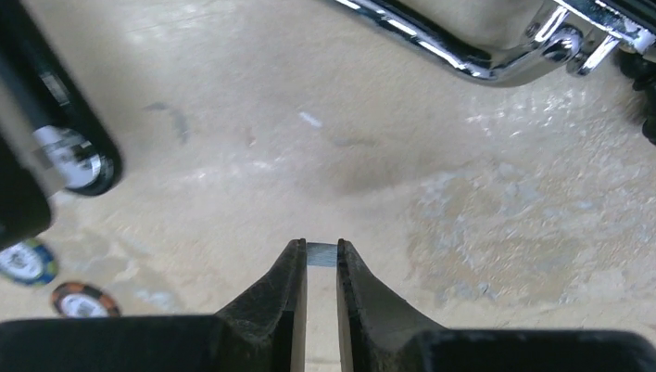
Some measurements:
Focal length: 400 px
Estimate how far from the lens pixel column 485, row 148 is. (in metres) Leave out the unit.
0.153
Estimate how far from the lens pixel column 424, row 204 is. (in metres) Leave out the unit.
0.168
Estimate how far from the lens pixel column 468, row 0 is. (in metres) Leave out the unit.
0.127
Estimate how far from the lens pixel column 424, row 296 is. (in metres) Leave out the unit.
0.194
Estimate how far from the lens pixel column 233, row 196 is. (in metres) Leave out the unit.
0.177
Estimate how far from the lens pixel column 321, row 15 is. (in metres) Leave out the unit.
0.135
